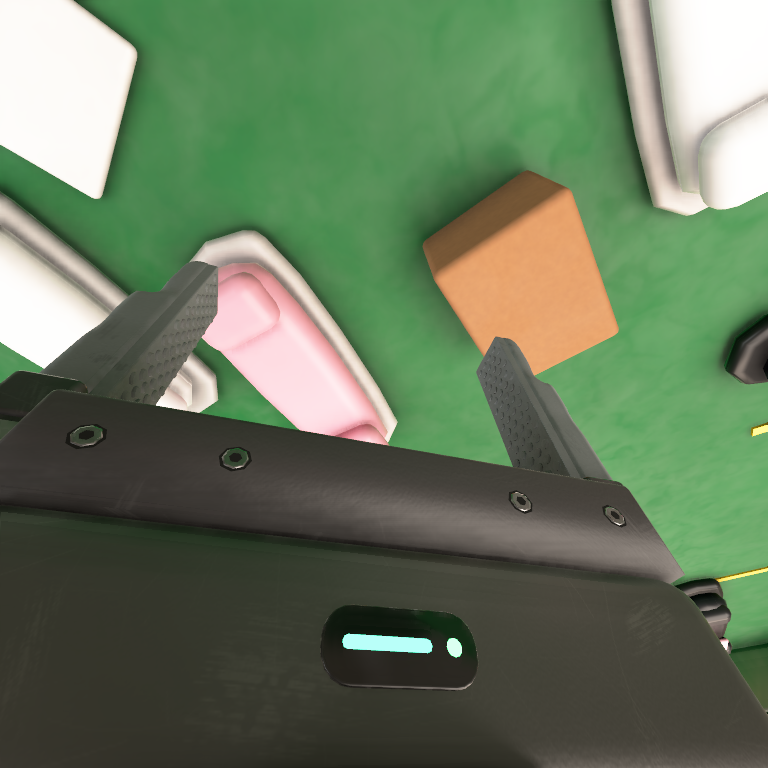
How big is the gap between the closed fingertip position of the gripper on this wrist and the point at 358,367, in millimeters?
228

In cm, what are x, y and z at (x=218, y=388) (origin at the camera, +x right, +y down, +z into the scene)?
(-18.5, 0.5, 41.2)

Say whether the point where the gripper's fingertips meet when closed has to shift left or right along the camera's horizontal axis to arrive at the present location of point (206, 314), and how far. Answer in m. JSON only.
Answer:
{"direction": "left", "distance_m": 0.054}

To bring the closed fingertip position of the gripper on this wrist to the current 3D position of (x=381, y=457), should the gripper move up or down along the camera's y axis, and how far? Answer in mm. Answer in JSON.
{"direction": "down", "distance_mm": 37}

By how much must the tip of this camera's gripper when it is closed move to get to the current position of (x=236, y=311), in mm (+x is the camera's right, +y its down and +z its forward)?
(-104, -31, 131)

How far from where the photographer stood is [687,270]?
34.5 centimetres

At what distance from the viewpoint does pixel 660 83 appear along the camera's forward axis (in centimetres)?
24.0

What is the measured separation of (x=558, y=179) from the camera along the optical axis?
29.5 centimetres

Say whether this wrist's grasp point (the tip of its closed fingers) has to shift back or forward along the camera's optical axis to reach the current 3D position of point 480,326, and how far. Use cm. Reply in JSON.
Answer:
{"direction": "forward", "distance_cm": 13.3}

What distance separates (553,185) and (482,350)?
0.399 ft

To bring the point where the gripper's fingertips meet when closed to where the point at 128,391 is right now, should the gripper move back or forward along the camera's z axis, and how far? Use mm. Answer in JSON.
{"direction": "back", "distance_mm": 67}

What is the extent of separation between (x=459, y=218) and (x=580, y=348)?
0.473 feet

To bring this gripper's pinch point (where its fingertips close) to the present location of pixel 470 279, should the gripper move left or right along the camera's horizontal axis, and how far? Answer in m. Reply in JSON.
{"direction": "right", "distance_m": 0.070}

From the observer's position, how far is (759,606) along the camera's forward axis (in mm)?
858

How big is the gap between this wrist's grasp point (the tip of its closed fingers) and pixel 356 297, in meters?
0.209

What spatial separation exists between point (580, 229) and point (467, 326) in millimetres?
96

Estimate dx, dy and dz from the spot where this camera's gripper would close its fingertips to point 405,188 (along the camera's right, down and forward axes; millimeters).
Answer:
(26, -132, 144)

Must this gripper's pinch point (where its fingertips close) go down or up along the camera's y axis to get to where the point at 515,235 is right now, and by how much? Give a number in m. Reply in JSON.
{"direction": "up", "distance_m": 0.073}

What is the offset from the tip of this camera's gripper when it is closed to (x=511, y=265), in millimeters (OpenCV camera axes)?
(97, -58, 104)

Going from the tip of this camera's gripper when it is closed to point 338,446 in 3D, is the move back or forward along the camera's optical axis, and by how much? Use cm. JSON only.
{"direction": "back", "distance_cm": 8.5}
